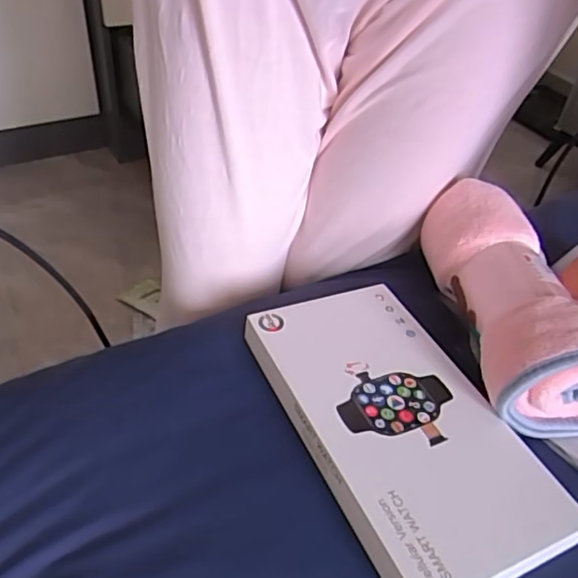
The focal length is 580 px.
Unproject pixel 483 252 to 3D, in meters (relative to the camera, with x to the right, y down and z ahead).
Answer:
(0.141, -0.026, 0.419)

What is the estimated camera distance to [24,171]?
1275 mm

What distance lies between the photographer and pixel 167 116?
0.42 metres

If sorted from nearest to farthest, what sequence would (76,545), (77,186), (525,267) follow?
(76,545)
(525,267)
(77,186)

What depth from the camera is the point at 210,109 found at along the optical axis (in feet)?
1.33

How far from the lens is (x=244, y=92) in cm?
40.3

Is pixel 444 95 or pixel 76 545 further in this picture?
pixel 444 95

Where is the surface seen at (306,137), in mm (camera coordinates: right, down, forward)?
(13, -115, 445)

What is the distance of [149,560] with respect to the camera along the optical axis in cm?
28.8

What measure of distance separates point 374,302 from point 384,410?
3.91 inches

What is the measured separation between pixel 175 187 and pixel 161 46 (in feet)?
0.32

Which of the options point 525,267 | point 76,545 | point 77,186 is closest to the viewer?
point 76,545

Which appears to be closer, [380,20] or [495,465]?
[495,465]

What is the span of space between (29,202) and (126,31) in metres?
0.40

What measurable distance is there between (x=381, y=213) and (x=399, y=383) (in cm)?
15.4

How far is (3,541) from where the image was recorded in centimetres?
29.5

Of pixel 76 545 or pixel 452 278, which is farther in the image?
pixel 452 278

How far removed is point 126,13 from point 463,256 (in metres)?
0.93

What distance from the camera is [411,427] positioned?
34.5 centimetres

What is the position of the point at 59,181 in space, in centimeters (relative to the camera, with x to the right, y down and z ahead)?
(-49.8, -23.4, 127.6)

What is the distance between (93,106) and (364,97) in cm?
104.8

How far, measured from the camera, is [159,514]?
30.6cm

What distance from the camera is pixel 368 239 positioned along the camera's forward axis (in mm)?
475
